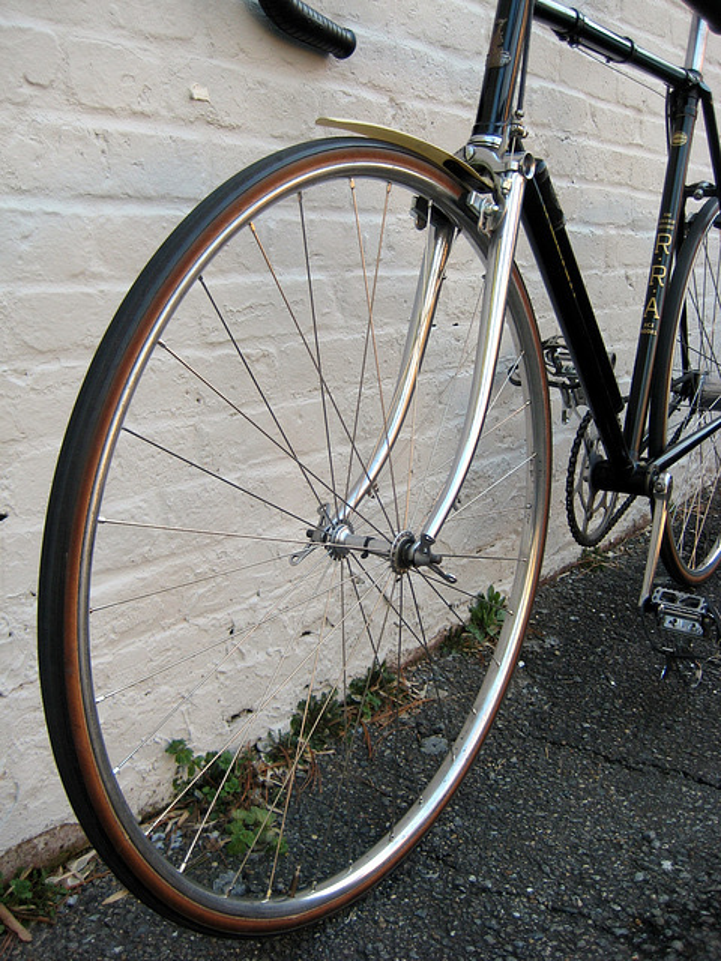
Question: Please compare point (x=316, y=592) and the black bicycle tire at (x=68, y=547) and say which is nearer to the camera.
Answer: The black bicycle tire at (x=68, y=547) is the nearer one.

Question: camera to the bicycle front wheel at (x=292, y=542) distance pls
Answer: It's 133.2 centimeters away.

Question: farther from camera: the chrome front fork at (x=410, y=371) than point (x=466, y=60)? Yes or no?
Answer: No

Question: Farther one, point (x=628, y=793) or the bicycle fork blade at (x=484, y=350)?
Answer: It's point (x=628, y=793).

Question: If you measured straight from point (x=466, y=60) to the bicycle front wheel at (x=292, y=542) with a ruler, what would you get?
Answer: 59.1 centimeters

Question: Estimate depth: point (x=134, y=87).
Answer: 121.9 centimeters or so.

